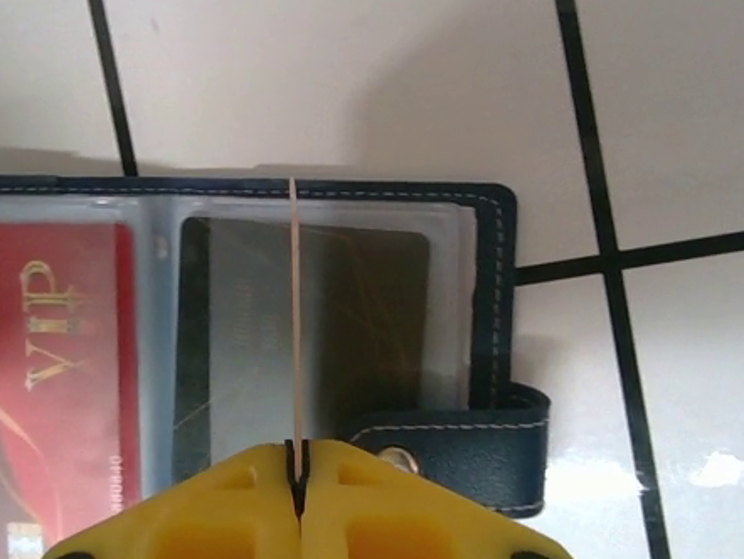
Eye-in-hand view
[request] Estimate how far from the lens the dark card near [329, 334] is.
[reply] The depth is 141 mm.
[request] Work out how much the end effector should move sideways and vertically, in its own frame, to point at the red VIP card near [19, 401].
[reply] It's 63 mm to the left and 29 mm down.
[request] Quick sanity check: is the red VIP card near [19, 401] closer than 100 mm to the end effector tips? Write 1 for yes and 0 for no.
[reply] 1
